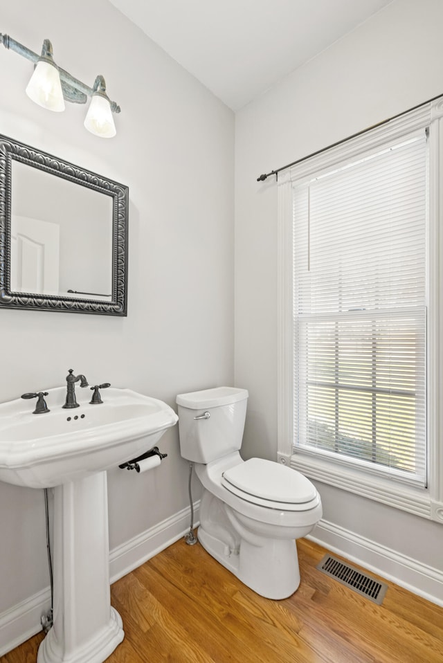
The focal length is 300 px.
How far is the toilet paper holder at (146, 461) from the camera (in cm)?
139.9
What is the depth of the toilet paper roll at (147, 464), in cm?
134.1
